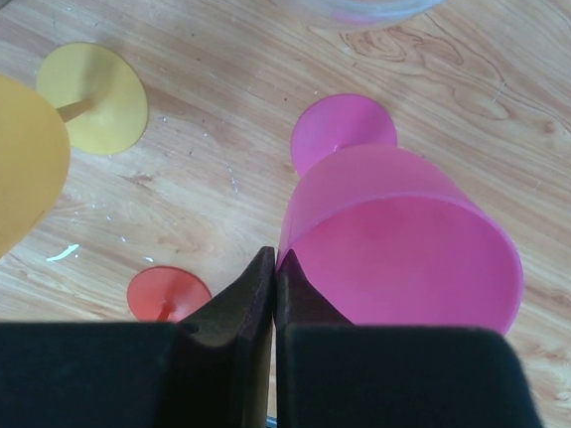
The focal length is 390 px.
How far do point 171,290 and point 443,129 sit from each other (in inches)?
9.86

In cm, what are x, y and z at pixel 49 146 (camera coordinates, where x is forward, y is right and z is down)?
(15.8, -9.6, -2.8)

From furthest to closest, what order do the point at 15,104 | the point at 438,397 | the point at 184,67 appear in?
the point at 184,67
the point at 15,104
the point at 438,397

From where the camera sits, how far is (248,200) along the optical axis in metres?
0.29

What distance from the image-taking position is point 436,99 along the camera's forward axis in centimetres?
25.5

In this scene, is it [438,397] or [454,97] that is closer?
[438,397]

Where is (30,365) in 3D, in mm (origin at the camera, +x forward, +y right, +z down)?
(32, -21, 12)

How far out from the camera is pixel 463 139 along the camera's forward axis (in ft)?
0.88

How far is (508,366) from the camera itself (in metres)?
0.03

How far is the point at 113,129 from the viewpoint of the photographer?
10.58 inches

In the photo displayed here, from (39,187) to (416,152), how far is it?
0.747 feet

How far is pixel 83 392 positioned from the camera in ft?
0.10

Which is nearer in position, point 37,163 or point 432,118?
point 37,163

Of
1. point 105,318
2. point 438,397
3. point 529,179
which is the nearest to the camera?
point 438,397

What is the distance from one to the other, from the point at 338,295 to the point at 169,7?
7.80 inches

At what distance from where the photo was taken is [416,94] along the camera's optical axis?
0.25 m

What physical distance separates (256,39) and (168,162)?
0.11 meters

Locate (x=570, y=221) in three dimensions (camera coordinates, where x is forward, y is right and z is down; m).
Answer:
(0.295, 0.224, 0.006)

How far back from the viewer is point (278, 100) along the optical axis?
0.26 meters

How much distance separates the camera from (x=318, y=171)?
161 millimetres

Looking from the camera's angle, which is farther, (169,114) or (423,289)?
(169,114)

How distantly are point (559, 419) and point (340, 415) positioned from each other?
0.51 m

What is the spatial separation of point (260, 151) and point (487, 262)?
6.88 inches
